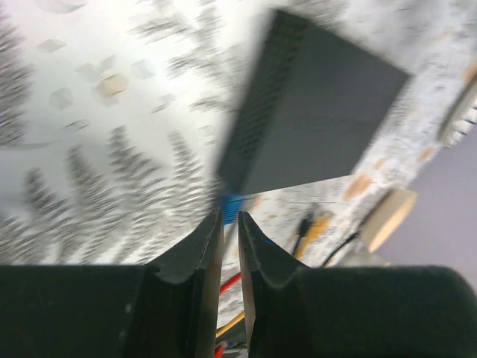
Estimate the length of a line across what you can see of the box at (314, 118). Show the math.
True span ≈ 9.6 cm
Opposite edges: (289, 186), (344, 39)
Span in the image = √((344 − 289)² + (186 − 39)²) = 157 px
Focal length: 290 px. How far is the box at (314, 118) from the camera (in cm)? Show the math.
Depth = focal length × true span ÷ span in the image = 290 × 9.6 ÷ 157 = 17.7 cm
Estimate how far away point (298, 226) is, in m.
0.342
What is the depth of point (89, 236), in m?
0.150
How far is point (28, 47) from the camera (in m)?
0.091
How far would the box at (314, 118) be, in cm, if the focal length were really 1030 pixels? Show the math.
Depth = focal length × true span ÷ span in the image = 1030 × 9.6 ÷ 157 = 63.0 cm
